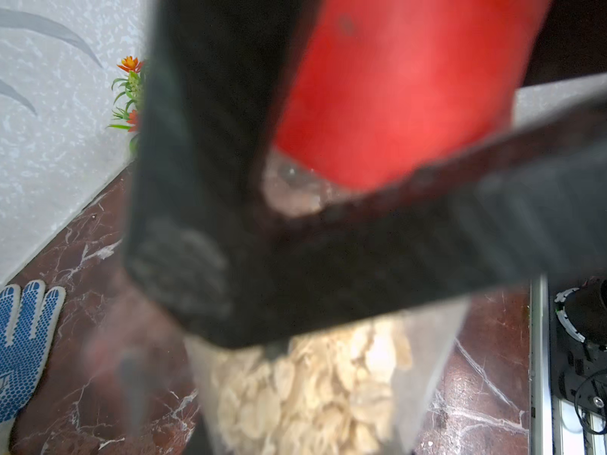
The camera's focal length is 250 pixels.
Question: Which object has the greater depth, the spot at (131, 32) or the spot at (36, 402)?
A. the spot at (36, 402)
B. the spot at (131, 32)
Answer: B

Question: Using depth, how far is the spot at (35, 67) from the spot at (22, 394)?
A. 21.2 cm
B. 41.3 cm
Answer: B

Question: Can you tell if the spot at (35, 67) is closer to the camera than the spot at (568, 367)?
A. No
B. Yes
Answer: A

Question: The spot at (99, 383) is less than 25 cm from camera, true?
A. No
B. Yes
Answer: A

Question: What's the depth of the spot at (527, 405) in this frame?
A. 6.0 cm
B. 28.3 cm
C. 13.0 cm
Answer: B

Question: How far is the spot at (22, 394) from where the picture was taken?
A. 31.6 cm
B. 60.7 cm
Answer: A

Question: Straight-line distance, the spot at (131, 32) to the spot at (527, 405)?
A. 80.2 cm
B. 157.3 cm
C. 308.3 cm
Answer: A

